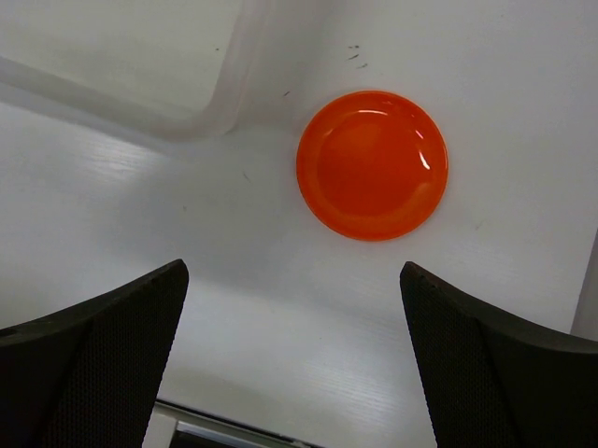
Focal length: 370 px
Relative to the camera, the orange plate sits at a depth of 37.4 centimeters.
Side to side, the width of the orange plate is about 15.2 centimeters.
